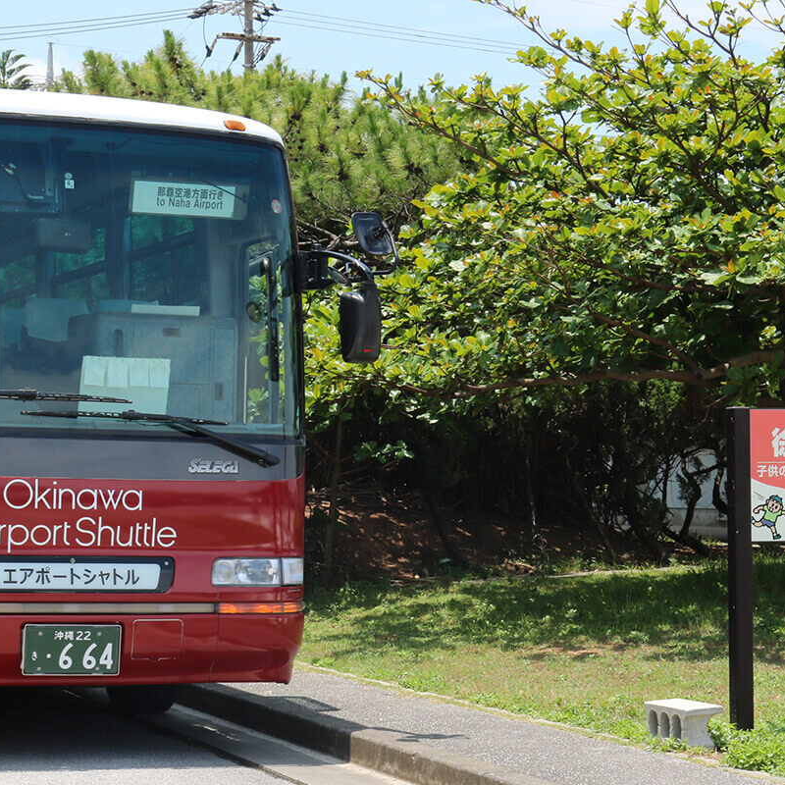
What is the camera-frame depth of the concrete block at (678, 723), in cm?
689.5
